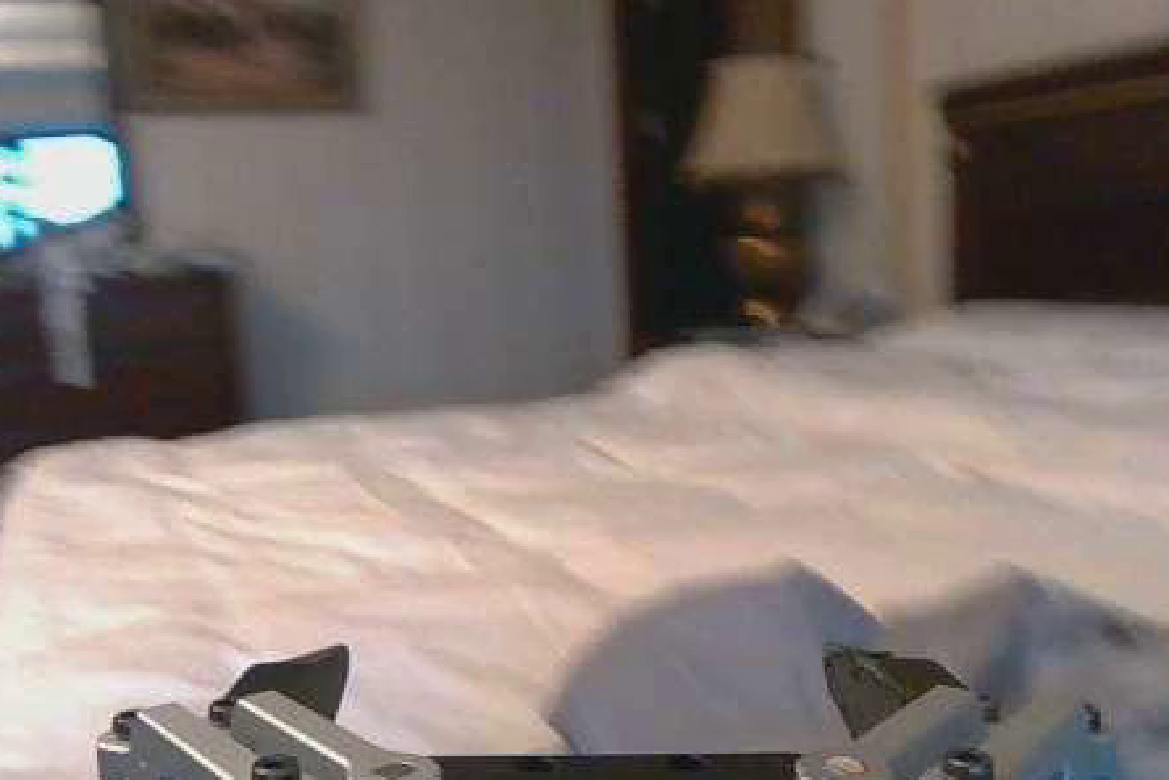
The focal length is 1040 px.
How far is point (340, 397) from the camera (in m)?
3.802
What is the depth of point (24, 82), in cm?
321.4
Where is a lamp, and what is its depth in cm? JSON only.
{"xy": [765, 140], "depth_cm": 270.9}
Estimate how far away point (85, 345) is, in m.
2.961
